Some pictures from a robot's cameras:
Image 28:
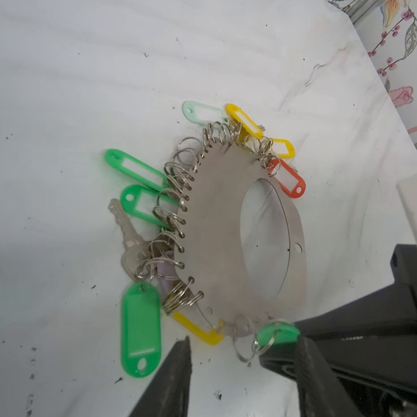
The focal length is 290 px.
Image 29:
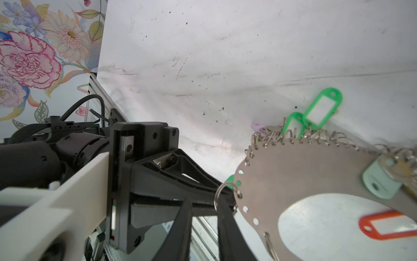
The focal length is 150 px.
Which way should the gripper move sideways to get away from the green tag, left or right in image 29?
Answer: Left
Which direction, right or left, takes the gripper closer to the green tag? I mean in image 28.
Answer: Left
